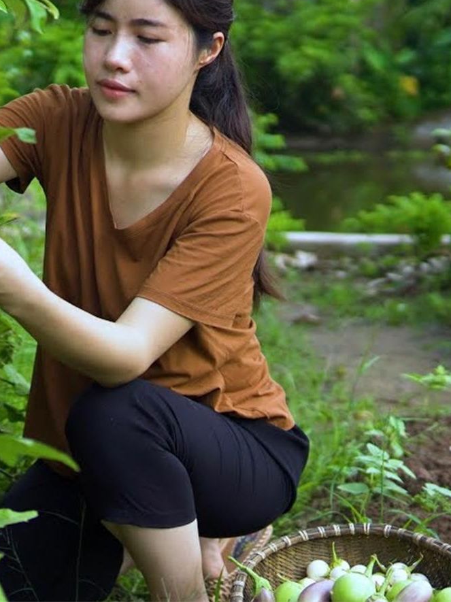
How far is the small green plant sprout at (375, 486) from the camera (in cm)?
274.0
